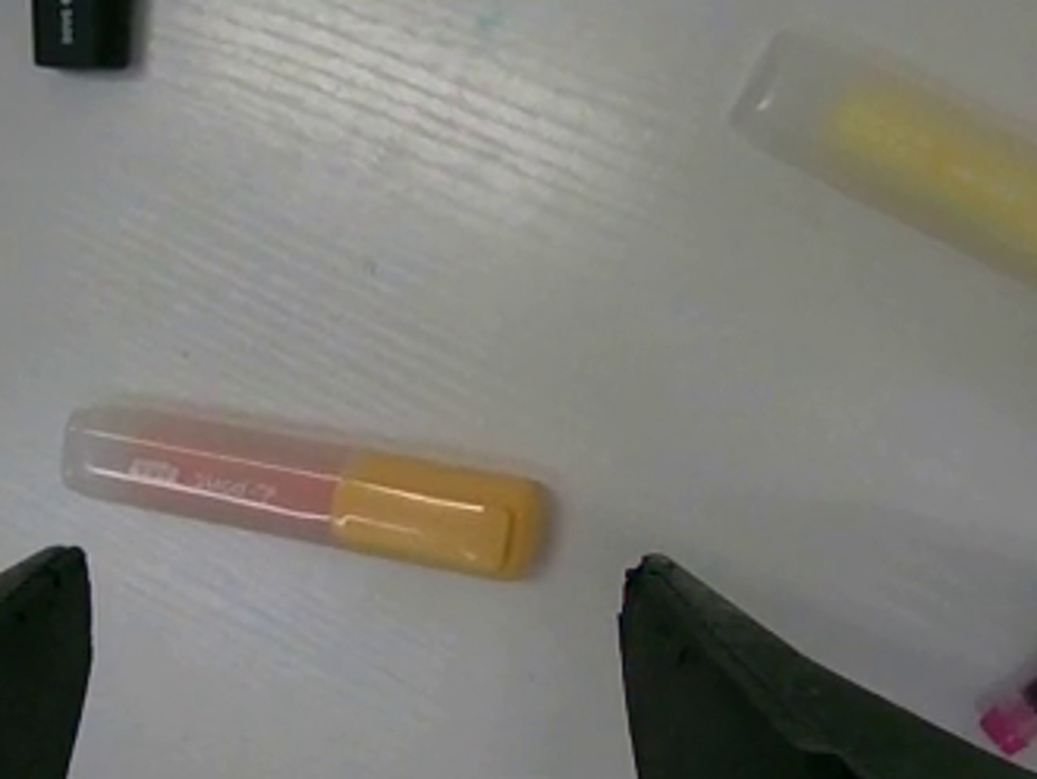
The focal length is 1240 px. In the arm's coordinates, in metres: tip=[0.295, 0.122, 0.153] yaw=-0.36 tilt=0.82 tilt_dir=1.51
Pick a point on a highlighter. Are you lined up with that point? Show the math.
Highlighter: at (834, 114)
Where the gripper would land if lowered straight down: (559, 448)
Offset right in the image ~ 0.057 m
Offset up in the image ~ 0.071 m
Image right, in the arm's axes = (cos(yaw), sin(yaw)) = (cos(-0.36), sin(-0.36)) = (0.936, -0.352)
Image up, in the arm's axes = (-sin(yaw), cos(yaw)) = (0.352, 0.936)
Move = offset right * image right + offset up * image up = 0.057 * (0.936, -0.352) + 0.071 * (0.352, 0.936) = (0.078, 0.046) m
Goal = tip + move = (0.295, 0.122) + (0.078, 0.046) = (0.373, 0.168) m
Distance to move = sqrt(0.078**2 + 0.046**2) = 0.091 m
Lined up (within 0.02 m)? 0.091 >= 0.02, so no
